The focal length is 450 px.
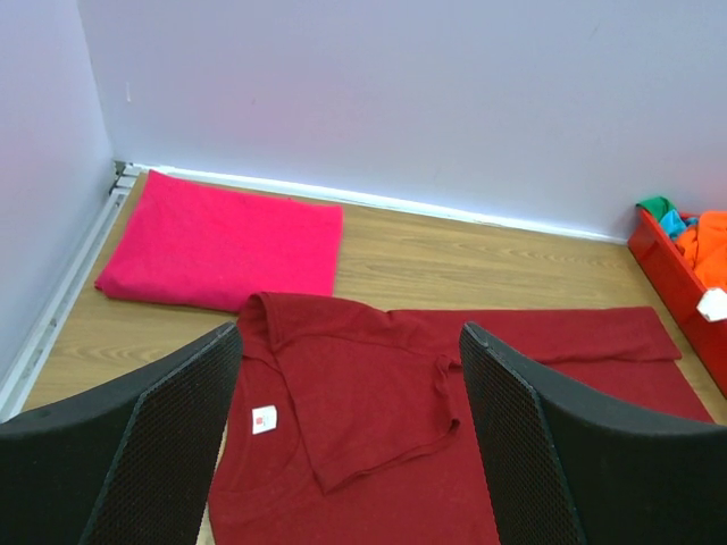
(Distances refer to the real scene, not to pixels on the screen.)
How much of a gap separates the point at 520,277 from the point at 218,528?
0.546 meters

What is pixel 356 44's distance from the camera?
58.8cm

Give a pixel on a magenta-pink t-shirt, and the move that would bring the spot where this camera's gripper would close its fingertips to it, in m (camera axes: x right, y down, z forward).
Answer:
[222,241], offset (-0.182, -0.067, 0.432)

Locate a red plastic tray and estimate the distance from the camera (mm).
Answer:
(665,249), 742 mm

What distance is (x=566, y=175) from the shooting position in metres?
0.758

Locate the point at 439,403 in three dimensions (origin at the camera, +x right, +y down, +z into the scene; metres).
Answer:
(0.084, 0.146, 0.516)

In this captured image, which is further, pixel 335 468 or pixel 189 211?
pixel 189 211

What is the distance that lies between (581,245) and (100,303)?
0.770 meters

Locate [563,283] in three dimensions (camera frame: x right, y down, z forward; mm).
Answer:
(324, 9, 728)

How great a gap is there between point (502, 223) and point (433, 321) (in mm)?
301

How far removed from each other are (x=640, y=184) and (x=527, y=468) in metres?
0.847

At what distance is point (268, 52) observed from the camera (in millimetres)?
592

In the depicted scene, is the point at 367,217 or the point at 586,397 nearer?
the point at 586,397

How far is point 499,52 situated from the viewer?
0.602 meters

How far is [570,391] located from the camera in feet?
0.290

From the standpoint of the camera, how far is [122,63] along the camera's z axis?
595 mm

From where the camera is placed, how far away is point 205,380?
0.119m

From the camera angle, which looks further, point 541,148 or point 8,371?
point 541,148

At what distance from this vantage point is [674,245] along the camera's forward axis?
29.12 inches
